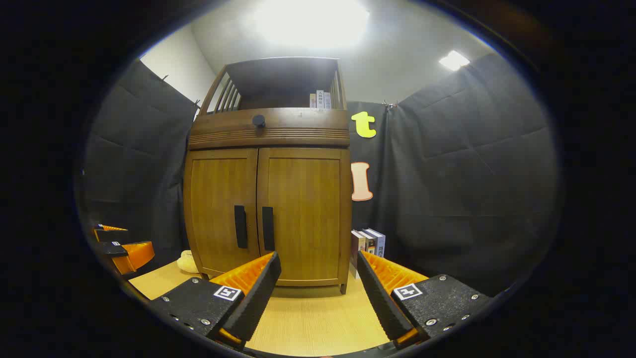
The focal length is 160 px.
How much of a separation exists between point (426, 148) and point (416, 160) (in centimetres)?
10.6

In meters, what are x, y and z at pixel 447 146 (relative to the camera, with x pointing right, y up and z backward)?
(0.645, 0.207, -0.588)

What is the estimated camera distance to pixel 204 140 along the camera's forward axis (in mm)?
417

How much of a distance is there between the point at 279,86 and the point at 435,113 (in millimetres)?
897

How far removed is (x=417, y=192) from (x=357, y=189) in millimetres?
447

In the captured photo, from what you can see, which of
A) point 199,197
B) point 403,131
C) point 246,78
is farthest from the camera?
point 403,131

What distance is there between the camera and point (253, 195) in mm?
430

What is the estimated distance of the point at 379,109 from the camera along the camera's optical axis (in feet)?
3.722

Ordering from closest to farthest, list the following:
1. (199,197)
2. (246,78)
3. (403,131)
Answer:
(199,197), (246,78), (403,131)

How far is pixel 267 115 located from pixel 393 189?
0.902 m

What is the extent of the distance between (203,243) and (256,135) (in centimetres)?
44.4

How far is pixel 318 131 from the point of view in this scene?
0.458 m

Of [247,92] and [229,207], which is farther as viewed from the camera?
[247,92]

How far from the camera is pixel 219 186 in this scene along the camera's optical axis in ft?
1.379

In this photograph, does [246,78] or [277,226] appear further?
[246,78]

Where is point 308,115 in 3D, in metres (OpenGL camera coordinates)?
(-0.033, 0.241, -0.462)

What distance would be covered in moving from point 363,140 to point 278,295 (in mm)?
1197

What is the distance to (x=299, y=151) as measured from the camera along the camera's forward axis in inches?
17.78

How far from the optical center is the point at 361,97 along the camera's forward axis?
1.364m

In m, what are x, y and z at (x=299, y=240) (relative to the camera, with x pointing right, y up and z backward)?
(-0.057, -0.193, -0.437)

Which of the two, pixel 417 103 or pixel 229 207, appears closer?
pixel 229 207

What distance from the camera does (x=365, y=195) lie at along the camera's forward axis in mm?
1131

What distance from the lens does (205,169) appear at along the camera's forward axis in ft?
1.371
